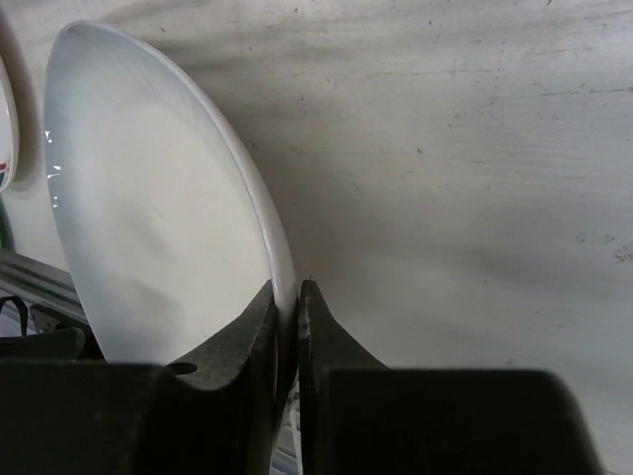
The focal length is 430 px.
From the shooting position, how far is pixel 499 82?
0.159m

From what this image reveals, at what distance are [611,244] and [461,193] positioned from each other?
0.186ft

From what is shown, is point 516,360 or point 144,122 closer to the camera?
point 516,360

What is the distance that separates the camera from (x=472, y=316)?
7.70 inches

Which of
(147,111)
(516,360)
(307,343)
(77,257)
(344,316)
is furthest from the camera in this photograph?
(77,257)

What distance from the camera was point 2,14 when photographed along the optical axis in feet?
1.136

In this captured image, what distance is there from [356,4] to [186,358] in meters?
0.162

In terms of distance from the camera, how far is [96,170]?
268 mm

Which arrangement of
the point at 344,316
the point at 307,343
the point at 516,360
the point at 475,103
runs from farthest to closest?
the point at 344,316
the point at 516,360
the point at 475,103
the point at 307,343

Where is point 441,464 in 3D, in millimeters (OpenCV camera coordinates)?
(9, 16, 30)

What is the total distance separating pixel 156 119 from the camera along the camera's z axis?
21.7 centimetres

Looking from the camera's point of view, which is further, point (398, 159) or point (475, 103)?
point (398, 159)

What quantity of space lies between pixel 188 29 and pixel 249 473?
23.6 centimetres

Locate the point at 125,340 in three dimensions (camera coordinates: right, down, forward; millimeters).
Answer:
(-121, 66, 268)

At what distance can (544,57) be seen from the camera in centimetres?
14.9

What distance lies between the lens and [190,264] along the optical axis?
23.1cm

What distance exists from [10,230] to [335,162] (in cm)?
46.5

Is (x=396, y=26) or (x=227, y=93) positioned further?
(x=227, y=93)

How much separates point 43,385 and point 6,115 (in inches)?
18.24

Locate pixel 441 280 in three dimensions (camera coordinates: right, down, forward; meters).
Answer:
(0.058, 0.020, 0.199)

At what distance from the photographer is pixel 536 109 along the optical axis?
156 mm

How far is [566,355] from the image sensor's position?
6.96 inches

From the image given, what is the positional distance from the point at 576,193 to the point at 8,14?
0.423 m
